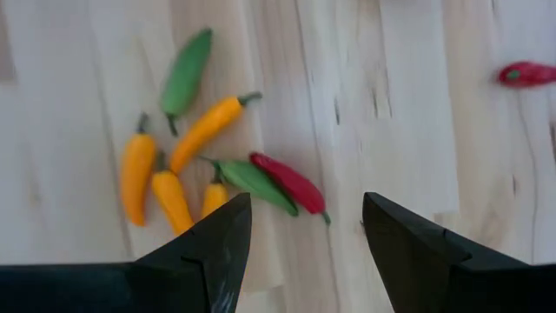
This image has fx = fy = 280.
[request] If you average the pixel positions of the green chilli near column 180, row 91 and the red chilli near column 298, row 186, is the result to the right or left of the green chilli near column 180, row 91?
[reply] right
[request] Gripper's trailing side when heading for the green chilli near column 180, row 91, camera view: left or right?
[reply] right
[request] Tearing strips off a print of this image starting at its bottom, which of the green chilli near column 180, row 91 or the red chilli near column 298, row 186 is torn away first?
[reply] the red chilli
